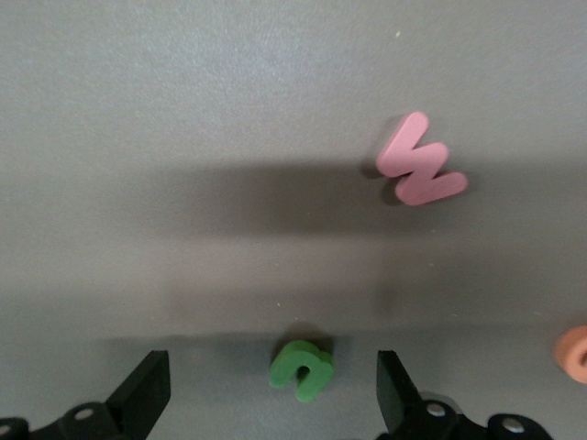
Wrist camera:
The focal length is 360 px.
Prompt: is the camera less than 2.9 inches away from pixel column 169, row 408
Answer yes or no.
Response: no

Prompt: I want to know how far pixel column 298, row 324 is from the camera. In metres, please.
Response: approx. 0.160 metres

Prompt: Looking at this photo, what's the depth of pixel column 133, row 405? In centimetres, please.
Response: approx. 11.8 centimetres

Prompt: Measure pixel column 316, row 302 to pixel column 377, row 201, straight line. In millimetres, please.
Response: approx. 51 millimetres

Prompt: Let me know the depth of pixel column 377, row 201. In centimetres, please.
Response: approx. 14.5 centimetres

